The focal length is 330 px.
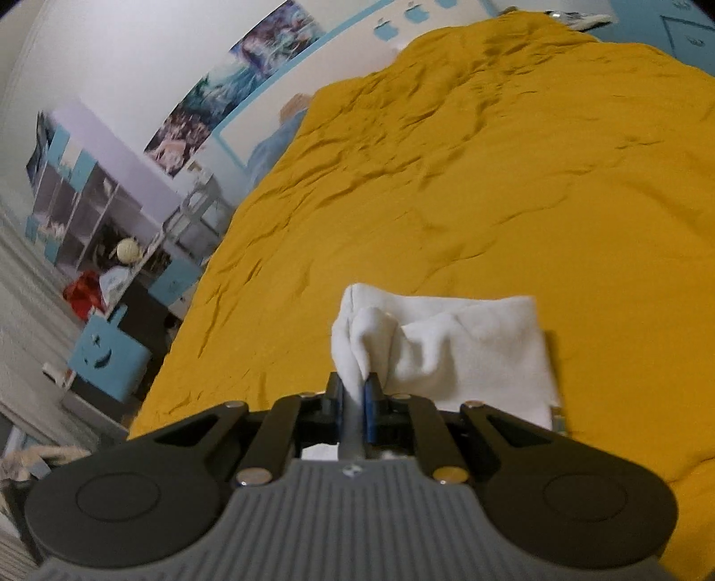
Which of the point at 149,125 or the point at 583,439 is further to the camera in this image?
the point at 149,125

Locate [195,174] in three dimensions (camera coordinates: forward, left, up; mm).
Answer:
(1757, 952, 769)

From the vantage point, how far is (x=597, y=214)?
0.881 feet

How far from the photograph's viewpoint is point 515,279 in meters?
0.30

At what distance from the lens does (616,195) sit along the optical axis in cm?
25.9

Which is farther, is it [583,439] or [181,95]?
[181,95]

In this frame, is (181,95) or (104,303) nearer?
(181,95)

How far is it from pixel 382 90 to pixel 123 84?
1611mm

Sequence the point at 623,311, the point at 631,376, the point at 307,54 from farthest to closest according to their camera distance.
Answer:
the point at 307,54 > the point at 623,311 > the point at 631,376

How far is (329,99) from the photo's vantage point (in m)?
1.08

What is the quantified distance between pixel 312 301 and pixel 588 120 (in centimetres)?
54.3

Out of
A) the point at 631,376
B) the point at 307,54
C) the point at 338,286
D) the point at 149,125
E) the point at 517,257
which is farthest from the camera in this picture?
the point at 149,125

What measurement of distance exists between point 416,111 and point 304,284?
0.64m

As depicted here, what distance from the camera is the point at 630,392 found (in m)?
0.17

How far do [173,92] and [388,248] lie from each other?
175.5 cm

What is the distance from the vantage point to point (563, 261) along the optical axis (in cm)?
27.4

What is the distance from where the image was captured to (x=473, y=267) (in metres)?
0.35

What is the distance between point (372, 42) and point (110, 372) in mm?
2169

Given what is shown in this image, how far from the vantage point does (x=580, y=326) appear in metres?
0.23

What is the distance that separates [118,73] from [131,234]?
1150 mm

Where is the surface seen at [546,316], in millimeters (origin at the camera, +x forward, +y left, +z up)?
(256, -171, -13)

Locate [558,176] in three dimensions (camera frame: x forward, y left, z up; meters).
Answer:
(0.340, -0.261, 0.158)

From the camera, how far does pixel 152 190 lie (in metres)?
1.70
